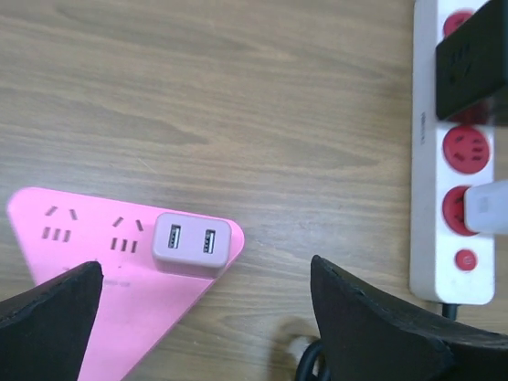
If the black adapter tows the plug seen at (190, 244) behind it, which way is the pair heading in the image, right or left?
[a] right
[b] left
[a]

After a 90-degree clockwise rotation of the image, is the plug positioned above or below the white power strip?
[a] below
[b] above
[b]

If I poke the left side of the pink socket block seen at (64, 230), as seen in the image, does it move closer to the black adapter?
[a] no
[b] yes
[b]

Suppose two copies of the pink socket block seen at (64, 230) slid sideways at the same speed in opposite directions. Which way, left or right, is the one that exits the photo last going?
[a] left
[b] right
[b]

Moving your eyes upward from the bottom of the picture, which do you hit first: the black adapter or the plug?
[a] the plug
[b] the black adapter
[a]

